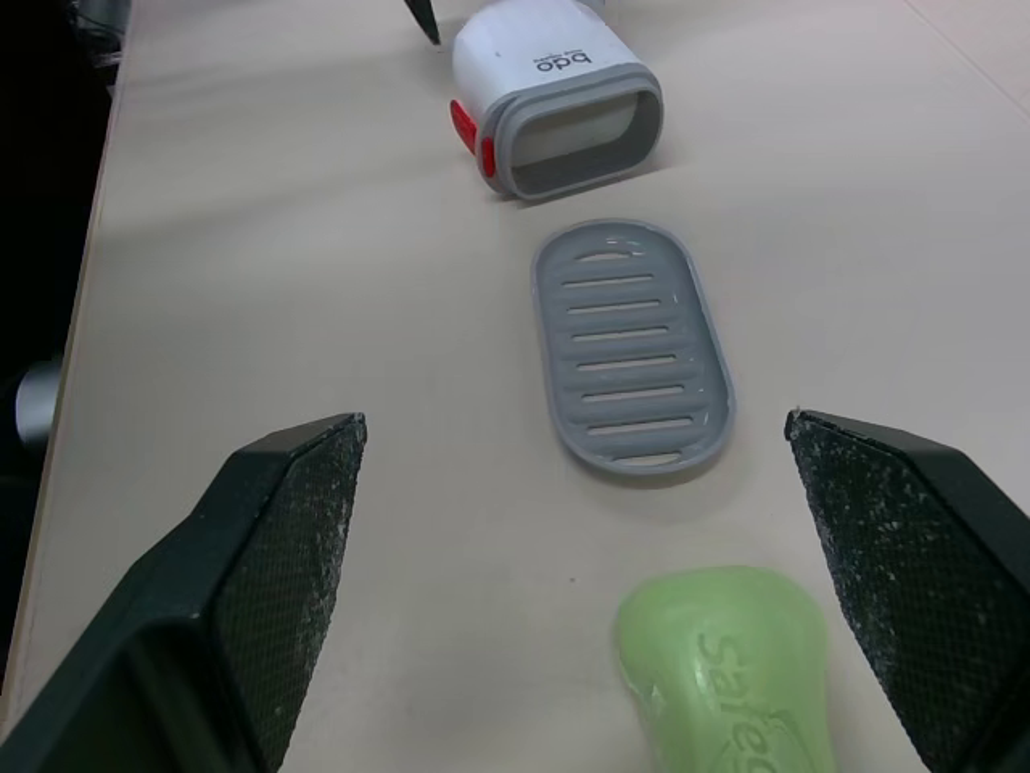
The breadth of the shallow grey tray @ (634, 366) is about 6 centimeters.
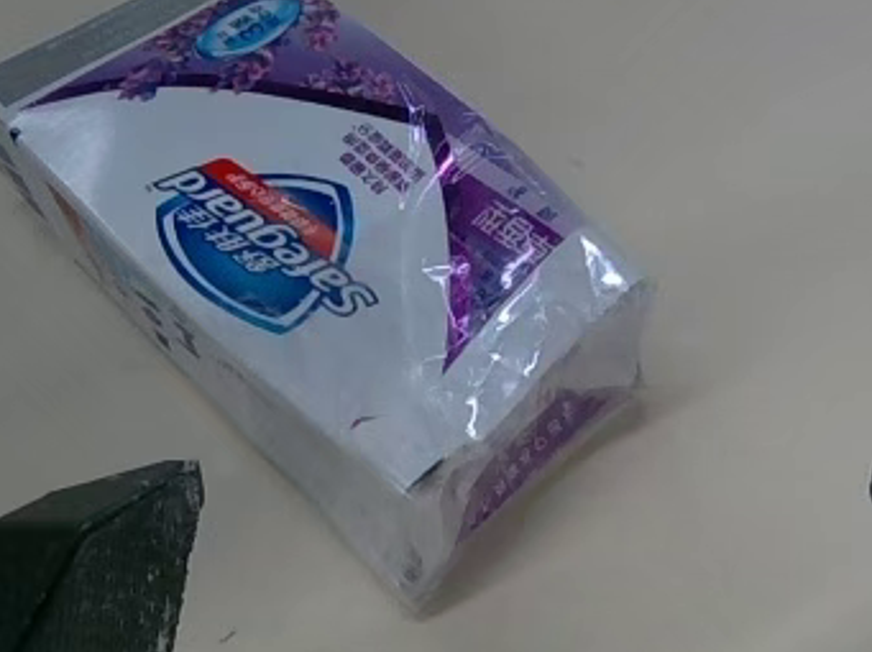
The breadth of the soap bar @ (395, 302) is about 6 centimeters.
